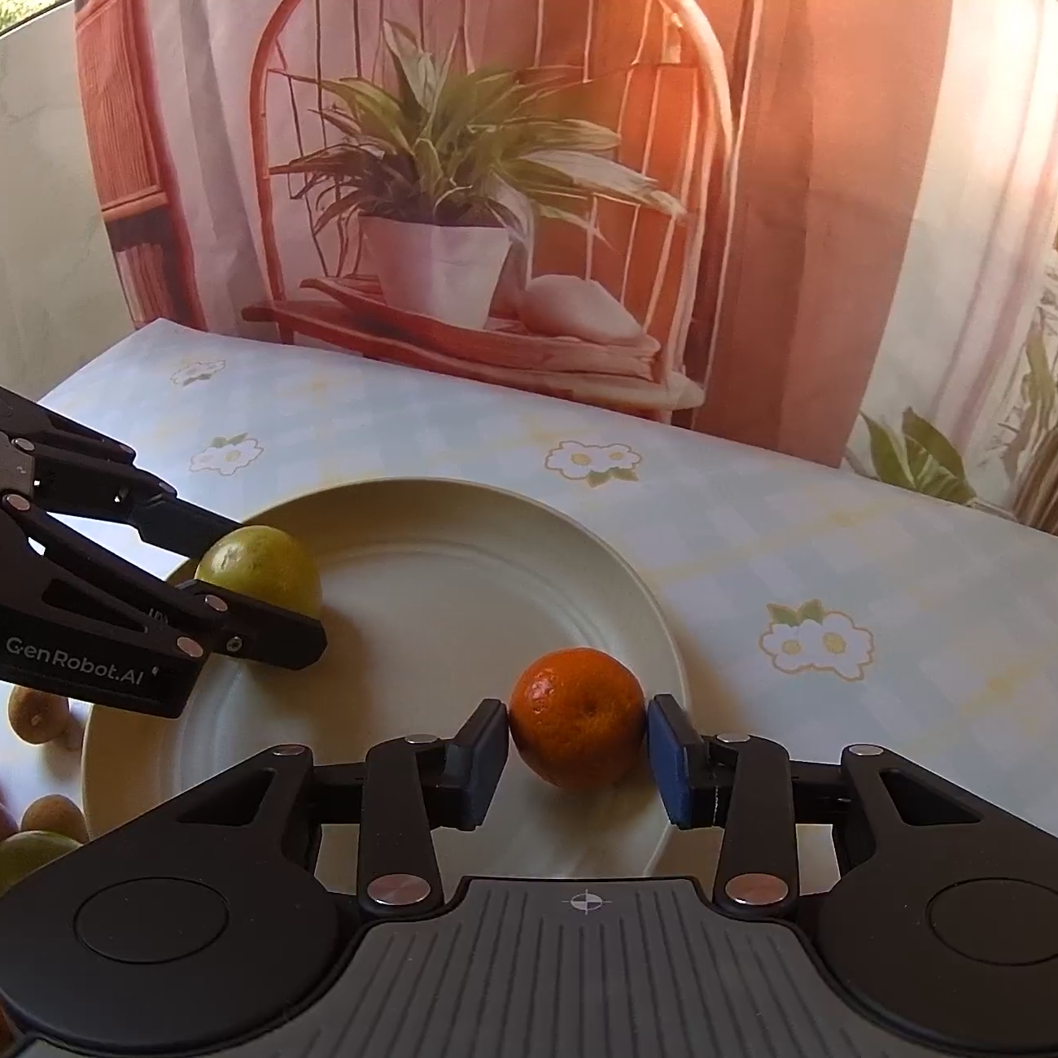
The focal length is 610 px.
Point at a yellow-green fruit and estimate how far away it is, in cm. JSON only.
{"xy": [261, 563], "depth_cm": 17.9}
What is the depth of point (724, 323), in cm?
37.1
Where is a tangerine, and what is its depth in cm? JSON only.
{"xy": [577, 718], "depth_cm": 13.5}
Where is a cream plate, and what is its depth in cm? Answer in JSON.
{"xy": [451, 585], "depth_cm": 22.2}
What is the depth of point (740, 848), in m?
0.07
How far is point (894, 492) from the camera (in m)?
0.29
